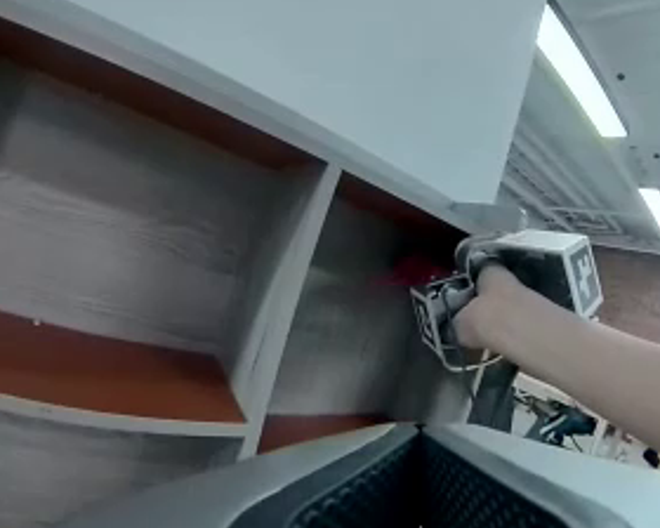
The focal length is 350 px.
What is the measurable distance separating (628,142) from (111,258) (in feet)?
11.936

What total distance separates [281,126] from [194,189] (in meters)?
0.138

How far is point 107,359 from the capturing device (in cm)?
29.1

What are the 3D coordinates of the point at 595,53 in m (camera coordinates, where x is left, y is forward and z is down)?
(-1.632, 1.637, -1.395)

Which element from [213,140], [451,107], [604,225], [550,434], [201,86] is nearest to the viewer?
[201,86]

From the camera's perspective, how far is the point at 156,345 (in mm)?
349

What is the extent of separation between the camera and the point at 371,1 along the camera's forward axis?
14.87 inches

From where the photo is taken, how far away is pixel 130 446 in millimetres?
342

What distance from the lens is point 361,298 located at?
453mm

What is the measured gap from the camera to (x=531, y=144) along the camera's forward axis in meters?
3.055

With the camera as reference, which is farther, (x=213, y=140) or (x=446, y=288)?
(x=213, y=140)

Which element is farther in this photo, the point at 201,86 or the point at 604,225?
the point at 604,225

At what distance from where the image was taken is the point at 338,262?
0.428 m

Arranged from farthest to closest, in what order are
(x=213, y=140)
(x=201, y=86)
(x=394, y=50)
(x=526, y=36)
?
(x=526, y=36), (x=394, y=50), (x=213, y=140), (x=201, y=86)

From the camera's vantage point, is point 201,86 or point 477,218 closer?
point 201,86

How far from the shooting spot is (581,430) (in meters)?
2.199

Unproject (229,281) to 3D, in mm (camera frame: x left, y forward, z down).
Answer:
(102, 370, 18)

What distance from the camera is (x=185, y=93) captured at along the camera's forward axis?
21.0 centimetres

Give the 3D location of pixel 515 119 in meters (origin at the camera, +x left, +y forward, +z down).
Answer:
(-0.313, 0.531, -0.258)

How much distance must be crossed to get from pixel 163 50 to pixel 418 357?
466 mm

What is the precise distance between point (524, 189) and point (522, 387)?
9.908ft

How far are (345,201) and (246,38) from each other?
0.675ft

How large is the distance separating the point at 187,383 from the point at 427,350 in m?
0.306
